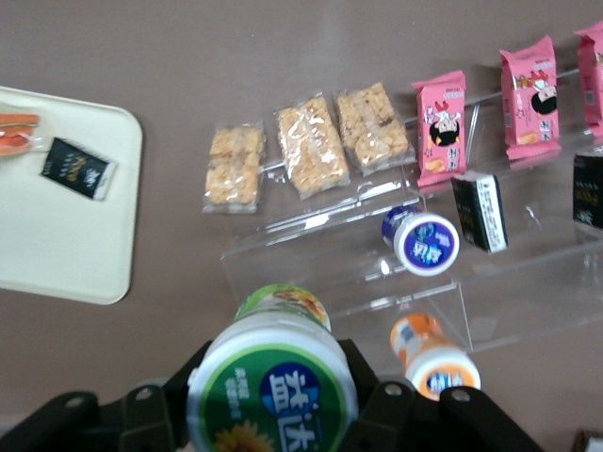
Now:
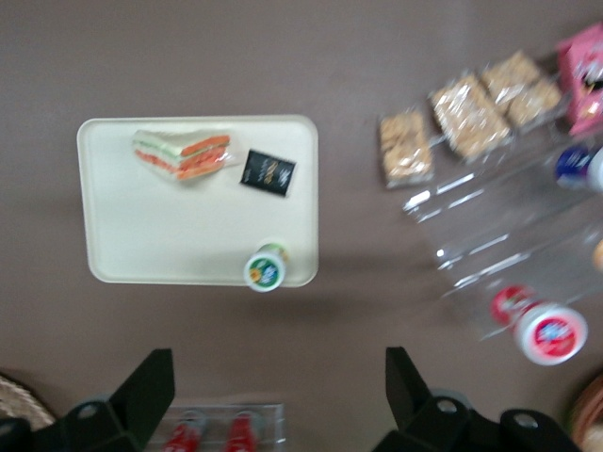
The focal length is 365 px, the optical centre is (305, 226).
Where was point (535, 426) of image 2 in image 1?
on the gripper
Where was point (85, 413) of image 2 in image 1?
on the gripper
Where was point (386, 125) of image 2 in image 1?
[219, 137]
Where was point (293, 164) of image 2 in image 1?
[107, 163]
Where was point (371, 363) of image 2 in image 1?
hidden
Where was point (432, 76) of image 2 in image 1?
[285, 91]
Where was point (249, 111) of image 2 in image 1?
[66, 91]
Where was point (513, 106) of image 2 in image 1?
[359, 144]
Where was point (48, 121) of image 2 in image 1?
out of view
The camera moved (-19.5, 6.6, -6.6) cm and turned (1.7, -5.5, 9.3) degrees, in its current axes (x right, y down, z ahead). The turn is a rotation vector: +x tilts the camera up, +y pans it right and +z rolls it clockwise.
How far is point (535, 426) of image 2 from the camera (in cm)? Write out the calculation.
In image 1: it moves with the camera, so can't triangulate
Estimated depth ≈ 8.6 cm
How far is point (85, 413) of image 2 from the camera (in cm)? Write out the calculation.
In image 1: it moves with the camera, so can't triangulate
Estimated depth ≈ 9.6 cm
